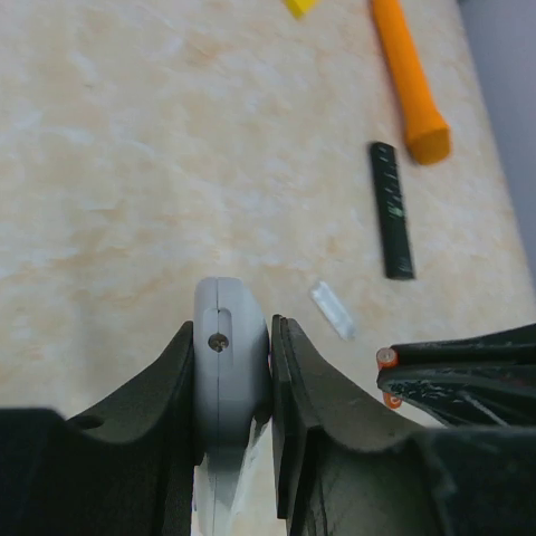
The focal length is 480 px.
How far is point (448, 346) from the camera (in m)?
0.230
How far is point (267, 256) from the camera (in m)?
0.405
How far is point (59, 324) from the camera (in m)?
0.292
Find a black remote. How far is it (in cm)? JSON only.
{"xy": [396, 256], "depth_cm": 49.6}
